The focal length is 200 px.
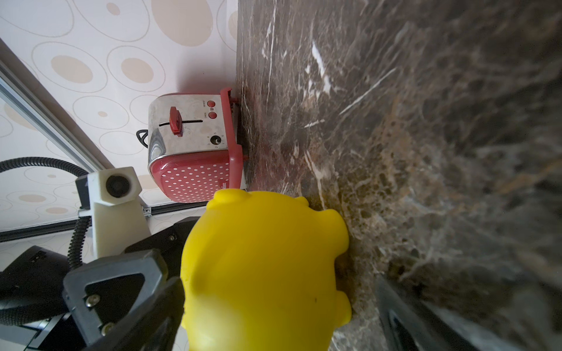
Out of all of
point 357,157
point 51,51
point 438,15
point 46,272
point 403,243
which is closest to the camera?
point 438,15

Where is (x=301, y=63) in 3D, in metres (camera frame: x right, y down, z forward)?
(0.016, -0.081, 0.154)

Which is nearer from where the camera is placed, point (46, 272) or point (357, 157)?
point (357, 157)

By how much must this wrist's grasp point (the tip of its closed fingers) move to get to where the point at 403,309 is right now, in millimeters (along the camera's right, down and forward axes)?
(46, -3, -21)

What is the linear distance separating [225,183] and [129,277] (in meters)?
0.324

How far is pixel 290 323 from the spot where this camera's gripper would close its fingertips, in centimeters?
2.0

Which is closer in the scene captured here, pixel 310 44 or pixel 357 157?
pixel 357 157

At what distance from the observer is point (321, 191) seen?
5.84 inches

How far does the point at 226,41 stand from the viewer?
0.432 metres

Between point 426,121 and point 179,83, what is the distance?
0.547 meters

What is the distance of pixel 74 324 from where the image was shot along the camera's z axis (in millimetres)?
206

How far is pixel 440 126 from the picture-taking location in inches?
2.65

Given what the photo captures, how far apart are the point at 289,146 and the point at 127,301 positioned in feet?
0.578

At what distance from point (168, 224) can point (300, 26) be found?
1016 millimetres

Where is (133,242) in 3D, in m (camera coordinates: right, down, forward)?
(-0.148, 0.064, 0.198)

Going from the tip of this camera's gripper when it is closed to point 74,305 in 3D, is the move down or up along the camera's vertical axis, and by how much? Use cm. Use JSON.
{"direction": "down", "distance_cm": 3.4}

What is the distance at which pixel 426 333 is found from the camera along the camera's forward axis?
0.210 feet

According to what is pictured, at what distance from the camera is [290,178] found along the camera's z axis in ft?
0.673

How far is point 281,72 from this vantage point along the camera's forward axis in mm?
194

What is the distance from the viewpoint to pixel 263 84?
0.834 ft

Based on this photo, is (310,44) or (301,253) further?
(310,44)

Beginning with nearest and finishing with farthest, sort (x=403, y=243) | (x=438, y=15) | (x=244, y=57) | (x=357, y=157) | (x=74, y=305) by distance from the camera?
(x=438, y=15), (x=403, y=243), (x=357, y=157), (x=74, y=305), (x=244, y=57)

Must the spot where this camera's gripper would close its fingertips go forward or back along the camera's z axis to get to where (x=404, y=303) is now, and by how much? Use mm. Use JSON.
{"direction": "back", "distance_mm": 20}

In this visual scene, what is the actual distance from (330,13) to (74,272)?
230 mm

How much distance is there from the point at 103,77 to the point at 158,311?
0.544 metres

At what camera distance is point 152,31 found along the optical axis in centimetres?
38.5

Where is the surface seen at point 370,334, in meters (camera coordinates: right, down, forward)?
(0.053, 0.087, 0.115)
